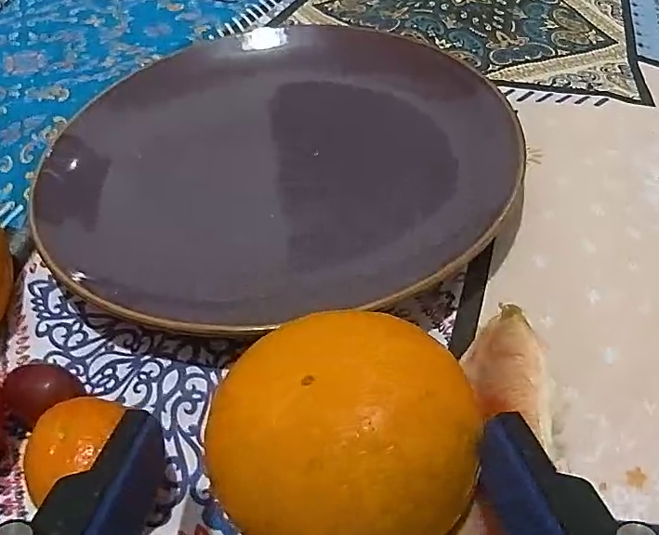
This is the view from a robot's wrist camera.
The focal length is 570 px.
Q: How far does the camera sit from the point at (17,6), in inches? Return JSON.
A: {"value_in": 16.0}
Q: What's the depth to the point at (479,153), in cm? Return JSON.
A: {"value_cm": 21.3}
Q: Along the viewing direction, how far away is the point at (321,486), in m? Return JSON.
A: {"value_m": 0.100}
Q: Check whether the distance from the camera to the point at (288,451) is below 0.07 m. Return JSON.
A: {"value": false}
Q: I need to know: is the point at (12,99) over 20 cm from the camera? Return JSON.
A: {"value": true}
